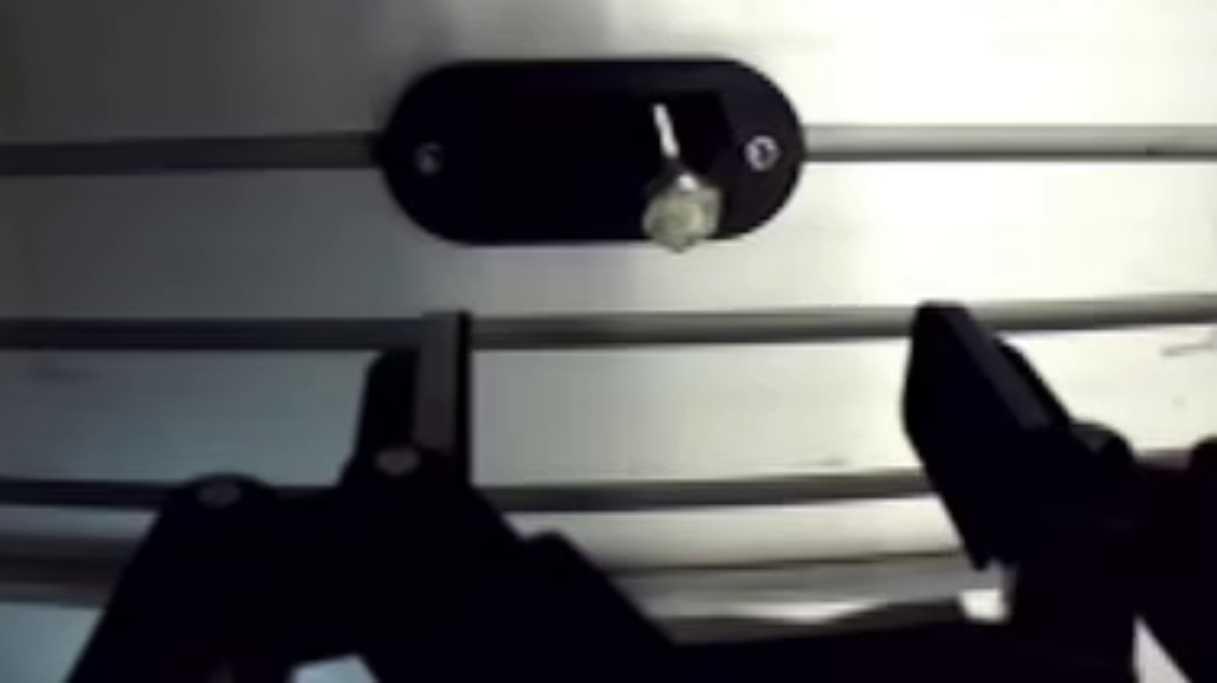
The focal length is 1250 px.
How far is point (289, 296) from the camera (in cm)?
32.6
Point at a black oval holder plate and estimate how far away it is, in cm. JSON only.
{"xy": [519, 160], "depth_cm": 29.9}
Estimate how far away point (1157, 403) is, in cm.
32.9
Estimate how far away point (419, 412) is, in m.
0.144
